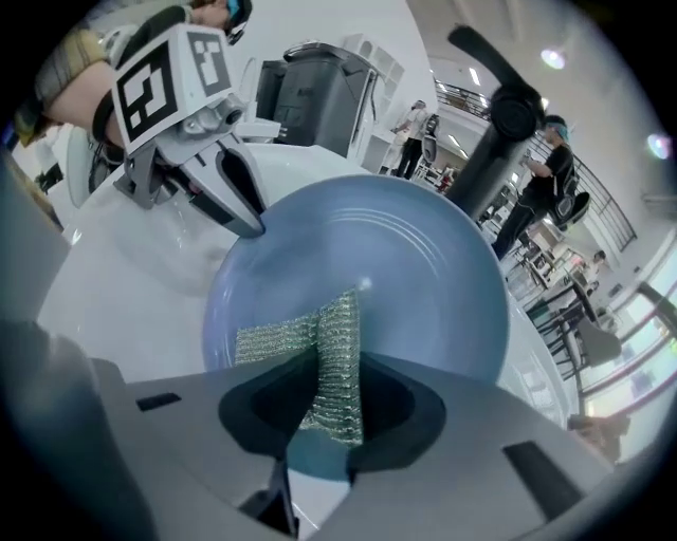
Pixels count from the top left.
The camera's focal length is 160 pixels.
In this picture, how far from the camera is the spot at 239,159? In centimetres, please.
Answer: 12.5 cm
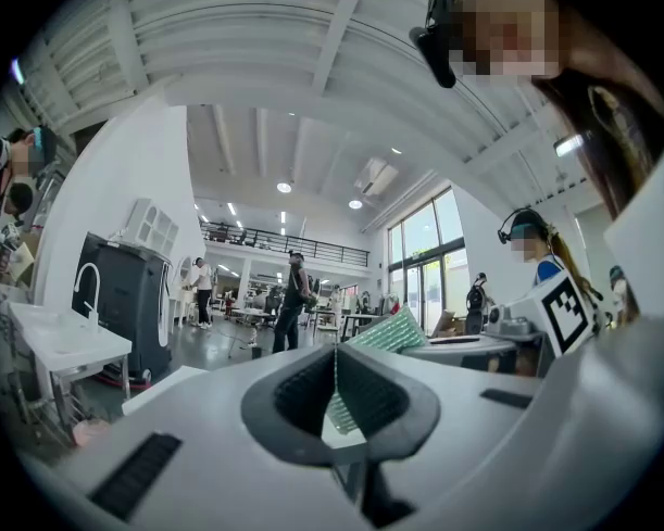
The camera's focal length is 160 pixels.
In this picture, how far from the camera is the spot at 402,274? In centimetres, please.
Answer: 536.9 cm
